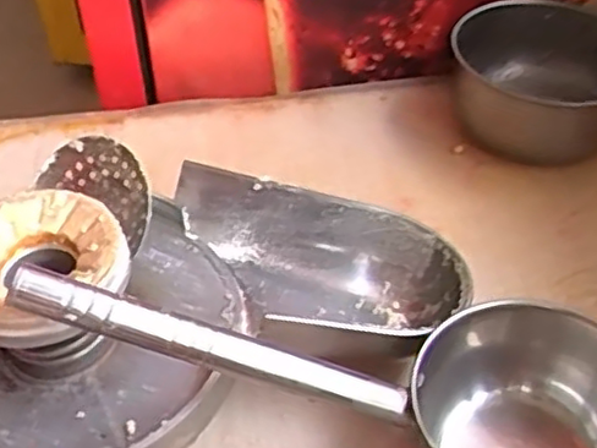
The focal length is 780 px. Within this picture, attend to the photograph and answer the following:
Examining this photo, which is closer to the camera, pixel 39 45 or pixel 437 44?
pixel 437 44

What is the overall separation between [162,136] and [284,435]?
37.5 cm

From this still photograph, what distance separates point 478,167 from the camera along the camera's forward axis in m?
0.741

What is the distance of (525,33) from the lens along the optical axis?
2.626 feet

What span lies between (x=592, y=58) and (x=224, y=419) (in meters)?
0.522

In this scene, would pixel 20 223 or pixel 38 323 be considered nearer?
pixel 38 323

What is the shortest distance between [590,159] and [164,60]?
17.47 inches

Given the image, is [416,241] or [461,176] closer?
[416,241]

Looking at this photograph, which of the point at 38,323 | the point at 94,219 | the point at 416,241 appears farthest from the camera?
the point at 416,241

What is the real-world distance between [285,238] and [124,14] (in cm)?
33.5

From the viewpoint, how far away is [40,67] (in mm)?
2217

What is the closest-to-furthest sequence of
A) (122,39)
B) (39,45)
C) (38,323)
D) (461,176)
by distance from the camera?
(38,323)
(461,176)
(122,39)
(39,45)

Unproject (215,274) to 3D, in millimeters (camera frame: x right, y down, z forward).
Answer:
(-61, 37, 574)

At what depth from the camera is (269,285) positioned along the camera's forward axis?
60.2 cm

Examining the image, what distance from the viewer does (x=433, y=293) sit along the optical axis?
1.970 feet

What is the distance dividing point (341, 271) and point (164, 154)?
11.02 inches

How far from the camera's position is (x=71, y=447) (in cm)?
48.7

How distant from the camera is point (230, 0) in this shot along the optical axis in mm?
796

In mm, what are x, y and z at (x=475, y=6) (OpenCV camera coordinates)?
(182, -223, 799)

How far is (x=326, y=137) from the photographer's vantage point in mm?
768

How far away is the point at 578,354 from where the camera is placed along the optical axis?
1.622 feet

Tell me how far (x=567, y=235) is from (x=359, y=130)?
22.3cm

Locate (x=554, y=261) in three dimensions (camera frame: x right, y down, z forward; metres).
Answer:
(0.215, 0.031, 0.656)
